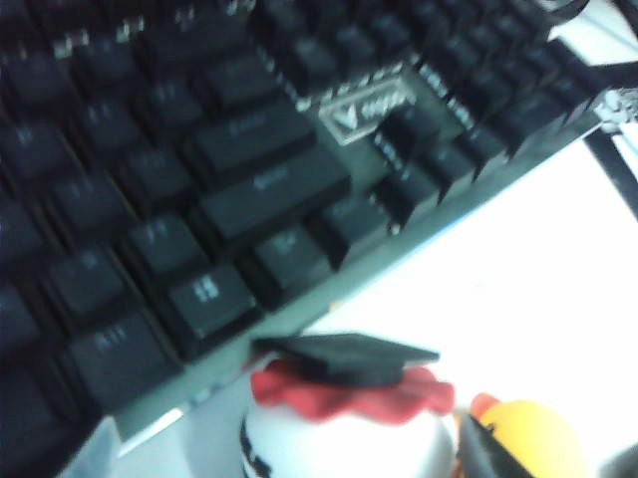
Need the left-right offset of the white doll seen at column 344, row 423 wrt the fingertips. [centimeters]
right by 1.3cm

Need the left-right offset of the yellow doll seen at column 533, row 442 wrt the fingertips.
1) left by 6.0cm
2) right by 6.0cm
2) right by 6.0cm

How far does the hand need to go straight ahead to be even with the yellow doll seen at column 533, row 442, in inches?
0.4in

